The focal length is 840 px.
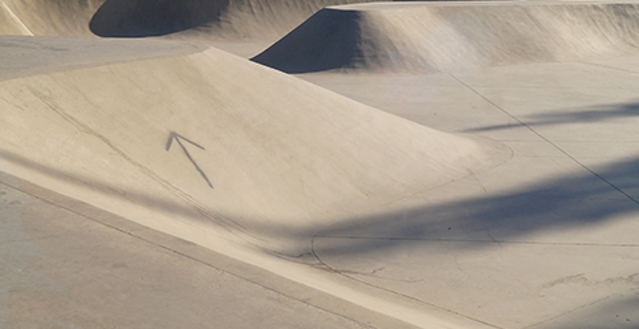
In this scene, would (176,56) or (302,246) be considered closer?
(302,246)

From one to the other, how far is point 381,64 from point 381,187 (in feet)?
29.2

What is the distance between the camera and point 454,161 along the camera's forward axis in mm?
10940

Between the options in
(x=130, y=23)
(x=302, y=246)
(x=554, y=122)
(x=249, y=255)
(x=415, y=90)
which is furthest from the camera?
(x=130, y=23)

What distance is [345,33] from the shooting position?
18.7 m

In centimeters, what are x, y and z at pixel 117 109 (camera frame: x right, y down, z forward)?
(-205, -56, 856)

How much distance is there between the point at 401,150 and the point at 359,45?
816 cm

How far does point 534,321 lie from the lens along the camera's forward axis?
6.22 m

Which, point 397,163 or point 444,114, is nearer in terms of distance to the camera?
point 397,163

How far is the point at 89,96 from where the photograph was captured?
8547mm

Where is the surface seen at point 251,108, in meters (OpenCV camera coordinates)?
(-0.80, -0.65, 9.81)

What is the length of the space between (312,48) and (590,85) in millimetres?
6060

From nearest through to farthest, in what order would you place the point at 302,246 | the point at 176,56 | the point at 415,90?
the point at 302,246, the point at 176,56, the point at 415,90

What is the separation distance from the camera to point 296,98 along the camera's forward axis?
34.8 feet

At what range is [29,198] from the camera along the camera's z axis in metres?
5.56

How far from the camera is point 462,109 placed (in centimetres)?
1473

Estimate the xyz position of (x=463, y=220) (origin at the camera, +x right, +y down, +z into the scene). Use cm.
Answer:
(151, 59, 872)

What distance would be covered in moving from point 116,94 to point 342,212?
2.67 metres

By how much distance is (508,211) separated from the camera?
9028mm

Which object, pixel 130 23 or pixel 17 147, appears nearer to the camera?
pixel 17 147

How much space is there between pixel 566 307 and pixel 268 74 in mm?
5569

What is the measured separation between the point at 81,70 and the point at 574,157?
6.60 metres

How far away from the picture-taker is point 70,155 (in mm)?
7397
